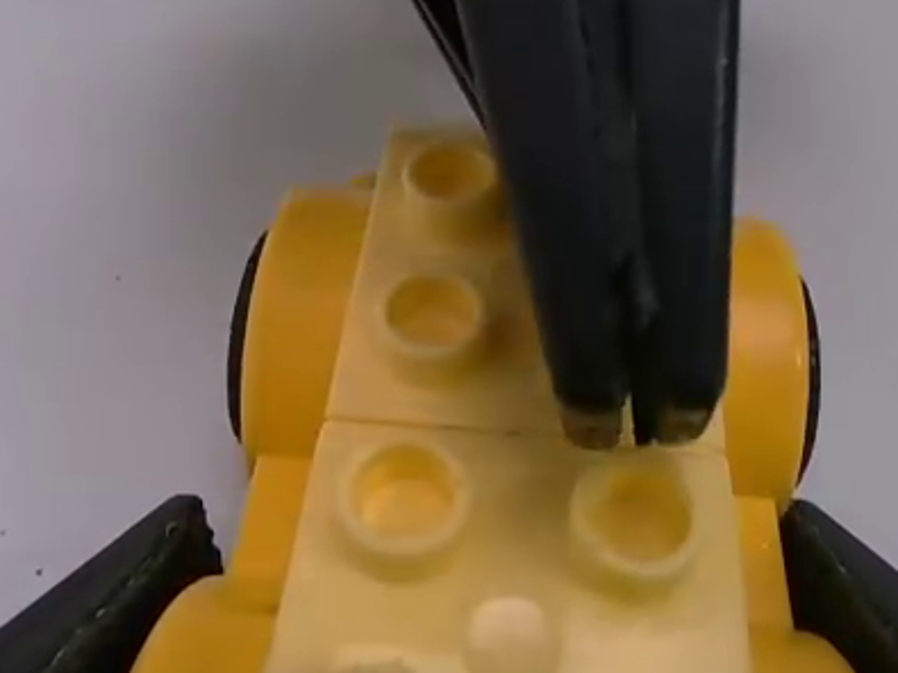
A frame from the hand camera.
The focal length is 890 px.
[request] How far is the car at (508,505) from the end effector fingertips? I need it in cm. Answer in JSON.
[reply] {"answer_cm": 3.3}
